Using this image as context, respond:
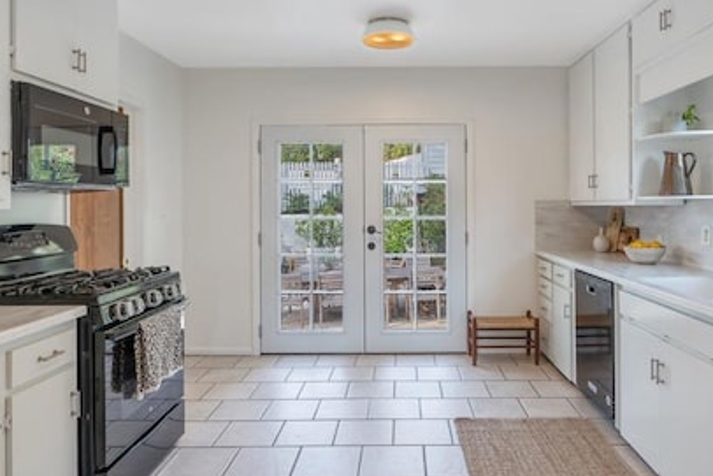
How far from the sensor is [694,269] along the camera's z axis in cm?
324

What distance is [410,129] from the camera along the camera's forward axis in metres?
4.67

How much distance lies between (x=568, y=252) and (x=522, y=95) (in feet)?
4.36

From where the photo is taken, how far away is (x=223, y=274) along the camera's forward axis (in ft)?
16.0

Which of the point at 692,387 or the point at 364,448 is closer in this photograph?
the point at 692,387

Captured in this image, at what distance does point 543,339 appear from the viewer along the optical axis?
4.51 m

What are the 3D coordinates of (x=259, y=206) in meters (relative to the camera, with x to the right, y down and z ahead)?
(-0.79, -0.27, 4.81)

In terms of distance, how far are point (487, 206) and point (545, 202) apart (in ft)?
1.58

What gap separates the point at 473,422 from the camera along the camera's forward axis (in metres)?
3.32

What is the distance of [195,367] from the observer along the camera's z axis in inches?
182

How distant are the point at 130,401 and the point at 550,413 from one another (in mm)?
2297

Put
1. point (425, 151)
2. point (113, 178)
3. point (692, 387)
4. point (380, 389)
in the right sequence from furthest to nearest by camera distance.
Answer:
point (425, 151)
point (380, 389)
point (113, 178)
point (692, 387)

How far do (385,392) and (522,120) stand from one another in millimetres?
2413

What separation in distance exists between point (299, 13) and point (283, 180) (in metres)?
1.73

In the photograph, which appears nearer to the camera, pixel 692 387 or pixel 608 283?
pixel 692 387

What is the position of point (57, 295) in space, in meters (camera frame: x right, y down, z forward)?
(-1.13, 0.21, 2.33)

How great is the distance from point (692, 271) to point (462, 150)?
203 cm

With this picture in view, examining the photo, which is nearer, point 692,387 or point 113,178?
point 692,387

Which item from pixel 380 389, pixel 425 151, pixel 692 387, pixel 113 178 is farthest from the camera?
pixel 425 151

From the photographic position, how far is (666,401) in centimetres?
243

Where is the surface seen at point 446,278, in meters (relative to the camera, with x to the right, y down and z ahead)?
(0.76, 0.33, 4.77)

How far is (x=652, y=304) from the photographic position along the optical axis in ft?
8.36

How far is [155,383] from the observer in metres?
2.71
